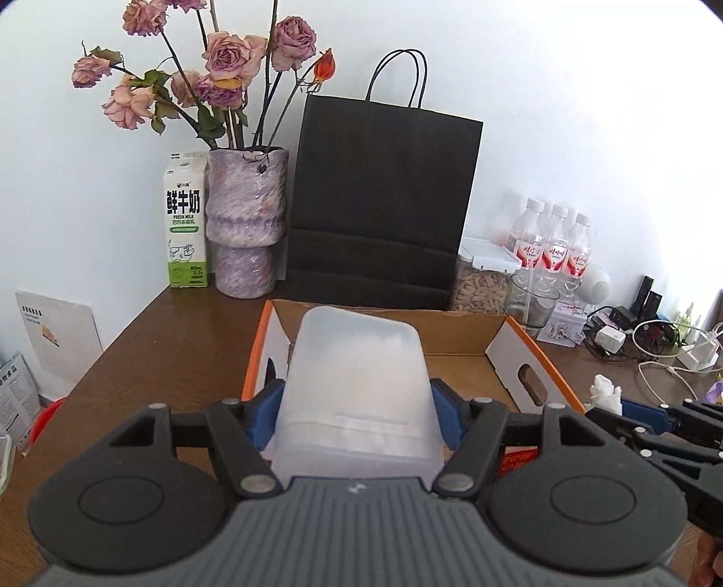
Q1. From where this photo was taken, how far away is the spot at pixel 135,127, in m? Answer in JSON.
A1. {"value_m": 0.328}

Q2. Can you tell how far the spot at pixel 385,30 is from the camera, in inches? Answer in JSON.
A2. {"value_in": 17.0}

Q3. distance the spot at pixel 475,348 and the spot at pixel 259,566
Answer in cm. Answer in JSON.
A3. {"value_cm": 47.7}

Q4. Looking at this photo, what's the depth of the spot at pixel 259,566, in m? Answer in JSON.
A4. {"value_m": 0.037}

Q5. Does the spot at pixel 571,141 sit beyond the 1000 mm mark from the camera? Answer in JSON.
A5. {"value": false}

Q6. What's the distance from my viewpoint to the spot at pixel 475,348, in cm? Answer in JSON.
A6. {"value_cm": 47.5}

